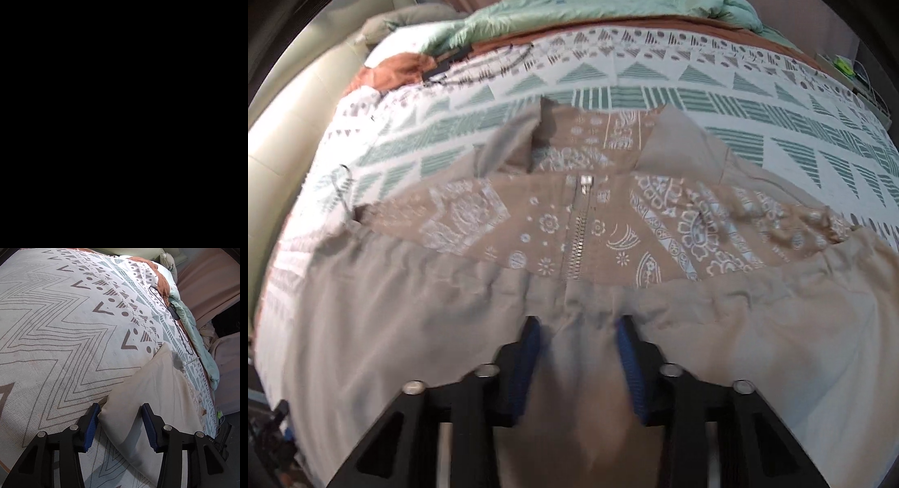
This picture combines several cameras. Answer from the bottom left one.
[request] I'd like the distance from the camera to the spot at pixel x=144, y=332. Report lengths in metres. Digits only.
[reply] 0.243
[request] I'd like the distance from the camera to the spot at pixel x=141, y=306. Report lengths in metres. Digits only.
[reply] 0.338
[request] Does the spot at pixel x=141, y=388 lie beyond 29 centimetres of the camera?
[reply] No
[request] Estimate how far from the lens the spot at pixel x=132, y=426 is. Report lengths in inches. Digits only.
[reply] 4.4
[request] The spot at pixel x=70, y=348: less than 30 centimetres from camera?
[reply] Yes
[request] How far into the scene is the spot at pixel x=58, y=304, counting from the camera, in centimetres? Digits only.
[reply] 12.8
